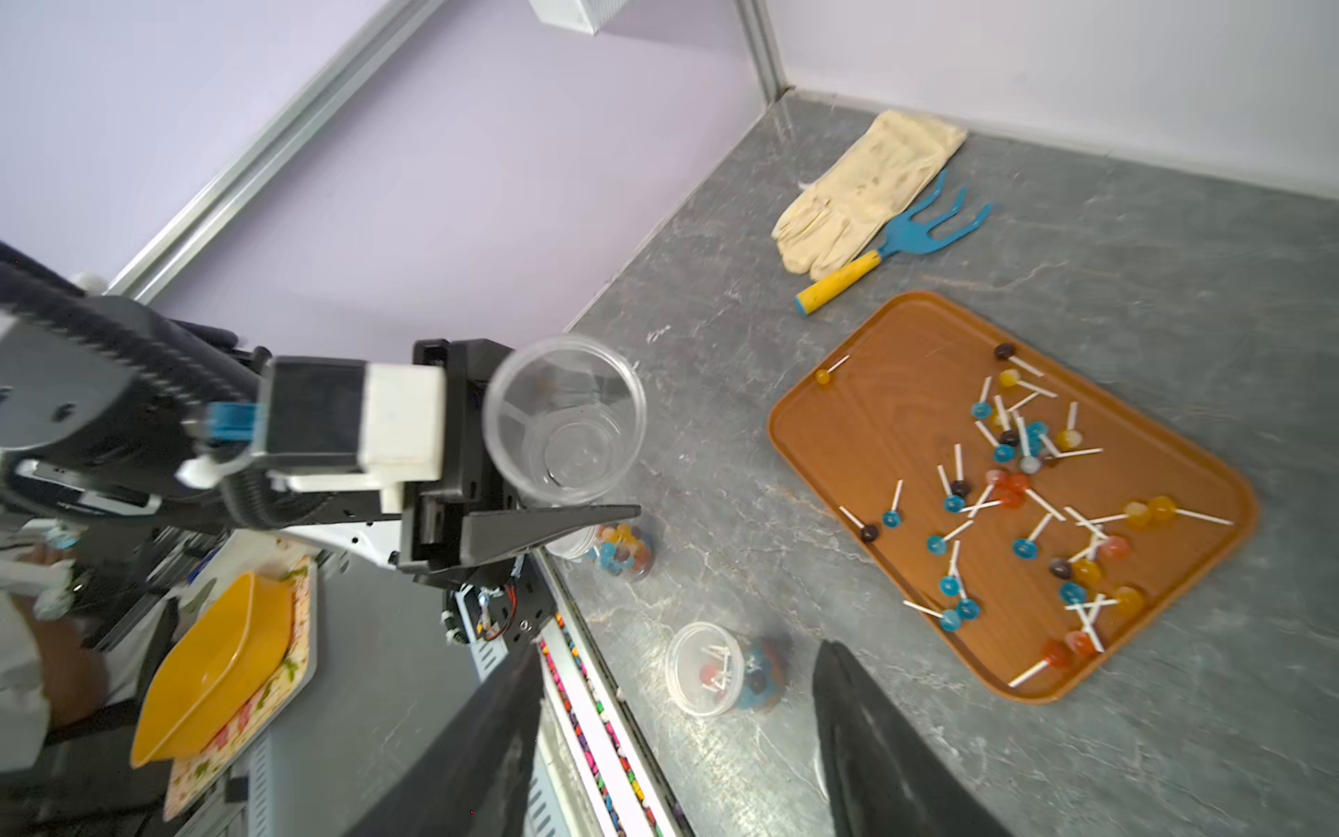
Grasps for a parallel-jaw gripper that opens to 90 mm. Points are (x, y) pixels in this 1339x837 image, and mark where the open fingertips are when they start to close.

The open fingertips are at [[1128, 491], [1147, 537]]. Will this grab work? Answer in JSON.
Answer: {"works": true}

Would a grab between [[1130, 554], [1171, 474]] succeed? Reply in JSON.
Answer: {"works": false, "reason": "blocked"}

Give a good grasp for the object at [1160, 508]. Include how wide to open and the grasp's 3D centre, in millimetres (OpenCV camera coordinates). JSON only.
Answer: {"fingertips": [[1142, 485], [1167, 540]], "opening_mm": 38, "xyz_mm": [347, 71, 337]}

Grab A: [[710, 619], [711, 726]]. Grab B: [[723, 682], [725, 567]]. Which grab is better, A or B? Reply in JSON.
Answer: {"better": "A", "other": "finger_hits_object"}

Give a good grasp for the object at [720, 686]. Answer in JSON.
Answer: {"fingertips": [[713, 734], [722, 612]]}

